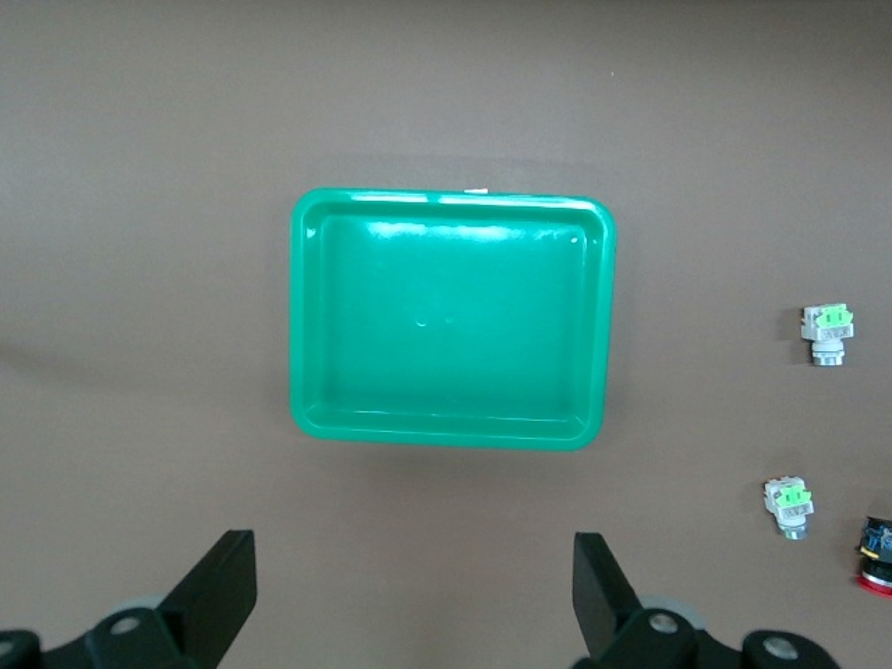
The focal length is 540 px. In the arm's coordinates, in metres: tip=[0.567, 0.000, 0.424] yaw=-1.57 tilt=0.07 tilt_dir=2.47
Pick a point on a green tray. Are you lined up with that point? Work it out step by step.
Green tray: at (450, 204)
Going straight down, the gripper lands at: (458, 340)
Offset right in the picture ~ -0.004 m
Offset up in the picture ~ 0.143 m
Picture right, in the arm's axes = (cos(yaw), sin(yaw)) = (cos(-1.57), sin(-1.57)) = (0.001, -1.000)
Picture up, in the arm's axes = (-sin(yaw), cos(yaw)) = (1.000, 0.001)
Move = offset right * picture right + offset up * picture up = -0.004 * (0.001, -1.000) + 0.143 * (1.000, 0.001) = (0.143, 0.004) m
Target = tip + move = (0.567, 0.000) + (0.143, 0.004) = (0.710, 0.004) m
Length of the move = sqrt(0.143**2 + 0.004**2) = 0.143 m
Lined up (within 0.02 m)? 0.143 >= 0.02, so no
